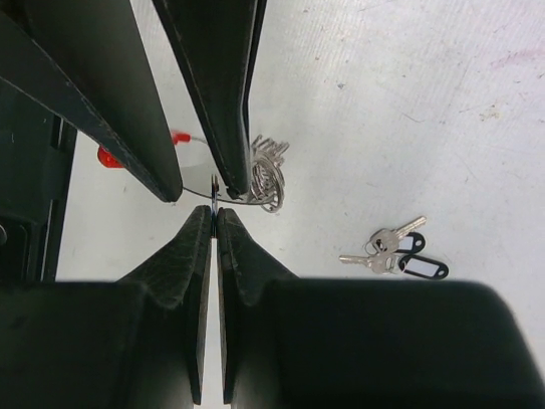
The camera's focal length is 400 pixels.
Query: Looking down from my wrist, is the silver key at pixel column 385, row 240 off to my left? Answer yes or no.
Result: No.
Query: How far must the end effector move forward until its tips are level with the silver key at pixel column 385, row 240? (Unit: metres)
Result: Approx. 0.11 metres.
